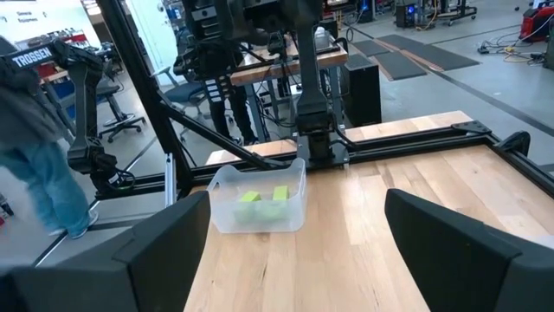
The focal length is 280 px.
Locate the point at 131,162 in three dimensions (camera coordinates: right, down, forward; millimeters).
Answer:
(-1538, 91, 2956)

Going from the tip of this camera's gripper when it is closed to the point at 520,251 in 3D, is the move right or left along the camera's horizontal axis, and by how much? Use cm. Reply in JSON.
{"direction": "right", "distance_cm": 4.3}

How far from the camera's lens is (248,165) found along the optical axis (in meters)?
0.720

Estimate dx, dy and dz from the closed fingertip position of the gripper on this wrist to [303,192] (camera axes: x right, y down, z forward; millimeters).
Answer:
(42, 56, 426)

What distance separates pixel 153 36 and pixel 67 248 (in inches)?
151.76

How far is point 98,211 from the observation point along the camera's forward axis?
2292mm

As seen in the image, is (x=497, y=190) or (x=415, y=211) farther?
(x=497, y=190)

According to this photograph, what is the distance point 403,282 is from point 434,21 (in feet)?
20.591

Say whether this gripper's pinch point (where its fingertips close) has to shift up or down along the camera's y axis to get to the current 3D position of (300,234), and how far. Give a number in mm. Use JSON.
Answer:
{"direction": "down", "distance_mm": 127}

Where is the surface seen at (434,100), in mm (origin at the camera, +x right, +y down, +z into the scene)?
(1573, -524, 2753)

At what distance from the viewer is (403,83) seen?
3.312 meters

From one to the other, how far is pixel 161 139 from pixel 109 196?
25.6 centimetres

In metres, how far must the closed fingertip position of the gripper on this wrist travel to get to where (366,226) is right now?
0.421

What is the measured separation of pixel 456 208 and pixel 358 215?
0.164 m

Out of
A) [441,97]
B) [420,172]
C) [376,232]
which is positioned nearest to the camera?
[376,232]

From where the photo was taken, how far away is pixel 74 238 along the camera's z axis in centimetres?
201.6

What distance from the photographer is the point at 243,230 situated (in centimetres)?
53.7

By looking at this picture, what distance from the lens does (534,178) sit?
0.487m

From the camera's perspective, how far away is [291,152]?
2.445 ft

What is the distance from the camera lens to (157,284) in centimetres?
6.8

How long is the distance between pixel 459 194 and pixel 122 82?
4292 millimetres

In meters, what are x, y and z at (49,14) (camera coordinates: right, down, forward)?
(-3.300, -2.032, 4.040)

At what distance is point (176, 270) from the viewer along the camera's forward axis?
78 mm

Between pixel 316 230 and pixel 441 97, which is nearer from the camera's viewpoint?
pixel 316 230

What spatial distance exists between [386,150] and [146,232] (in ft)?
2.149

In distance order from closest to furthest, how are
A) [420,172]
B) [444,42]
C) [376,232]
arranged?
[376,232], [420,172], [444,42]
